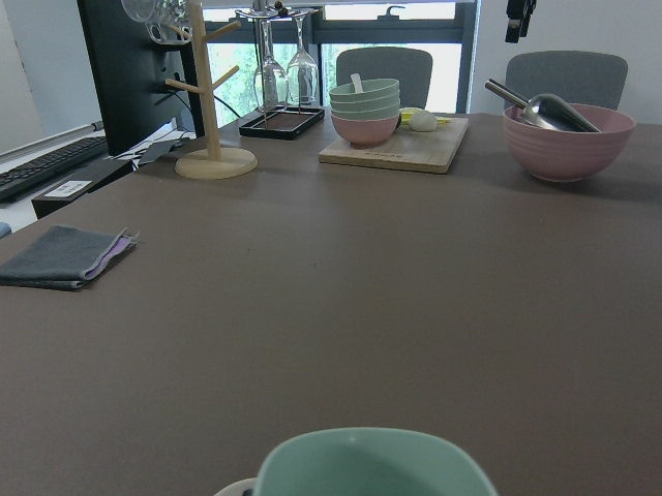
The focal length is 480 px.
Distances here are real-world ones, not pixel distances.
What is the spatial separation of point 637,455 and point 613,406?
0.045m

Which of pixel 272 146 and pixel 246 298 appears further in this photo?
pixel 272 146

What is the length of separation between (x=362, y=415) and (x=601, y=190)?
0.585 meters

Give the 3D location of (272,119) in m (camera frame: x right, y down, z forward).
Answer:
(-0.137, -0.306, 1.119)

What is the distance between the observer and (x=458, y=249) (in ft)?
1.953

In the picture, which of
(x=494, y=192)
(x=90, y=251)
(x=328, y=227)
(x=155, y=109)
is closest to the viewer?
(x=90, y=251)

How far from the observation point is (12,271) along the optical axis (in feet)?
1.793

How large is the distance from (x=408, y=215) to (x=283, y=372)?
13.53 inches

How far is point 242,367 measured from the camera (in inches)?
16.56

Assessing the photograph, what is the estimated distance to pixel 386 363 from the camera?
421mm

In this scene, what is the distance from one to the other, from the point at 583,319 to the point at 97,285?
51.4cm

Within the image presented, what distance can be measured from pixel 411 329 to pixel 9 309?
417 millimetres

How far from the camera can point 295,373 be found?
41.3 centimetres

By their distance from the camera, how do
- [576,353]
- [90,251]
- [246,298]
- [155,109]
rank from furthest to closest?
[155,109], [90,251], [246,298], [576,353]

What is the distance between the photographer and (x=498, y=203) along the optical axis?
0.714 metres

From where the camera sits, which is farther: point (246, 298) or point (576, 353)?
point (246, 298)

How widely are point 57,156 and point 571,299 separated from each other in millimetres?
1177

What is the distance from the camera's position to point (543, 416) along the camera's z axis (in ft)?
1.199

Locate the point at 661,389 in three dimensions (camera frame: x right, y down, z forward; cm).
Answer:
(26.7, 11.2, 38.7)

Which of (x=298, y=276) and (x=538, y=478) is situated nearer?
(x=538, y=478)

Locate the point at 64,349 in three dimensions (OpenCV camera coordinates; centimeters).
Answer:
(-24.8, 9.2, 44.6)

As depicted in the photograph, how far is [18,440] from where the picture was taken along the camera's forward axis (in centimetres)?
35.6

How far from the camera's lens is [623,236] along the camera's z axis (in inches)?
24.19
